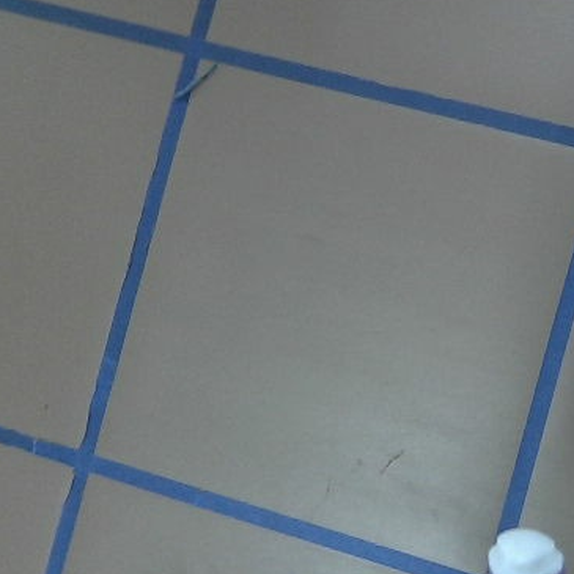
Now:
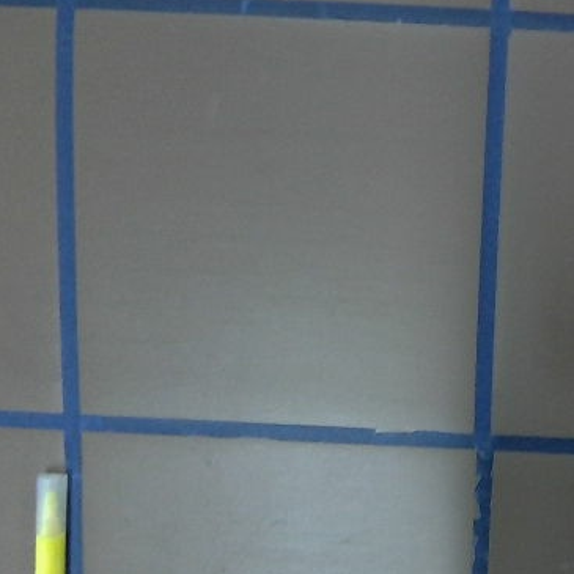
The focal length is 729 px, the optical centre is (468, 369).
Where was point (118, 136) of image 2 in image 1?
out of view
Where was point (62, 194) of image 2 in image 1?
[549, 347]
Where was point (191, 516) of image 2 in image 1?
out of view
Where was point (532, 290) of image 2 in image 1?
out of view
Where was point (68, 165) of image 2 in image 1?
[563, 320]
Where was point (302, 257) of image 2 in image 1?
out of view
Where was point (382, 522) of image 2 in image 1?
out of view
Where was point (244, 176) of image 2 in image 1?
out of view
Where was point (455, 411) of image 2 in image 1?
out of view
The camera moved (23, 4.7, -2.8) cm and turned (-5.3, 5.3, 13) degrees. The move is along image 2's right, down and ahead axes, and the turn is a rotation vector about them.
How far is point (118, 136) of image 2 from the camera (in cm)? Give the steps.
In image 1: out of view, so can't triangulate
Depth by eye ≈ 41.0 cm
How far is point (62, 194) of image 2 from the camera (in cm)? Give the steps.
In image 1: (549, 347)
Lens distortion: small
With the camera's turn undone = (549, 347) rotated by (5.3, -5.3, -13) degrees = (467, 270)
Parallax in x = 467 − 62 = 405 px
Pixels from centre = 467 − 468 = -1 px
Depth = (focal length × move right − pixels from centre × move ahead) / parallax = (729 × 23 − (-1) × (-2.8)) / 405 = (16767 − 2.8) / 405 = 16764.2 / 405 = 41.4 cm
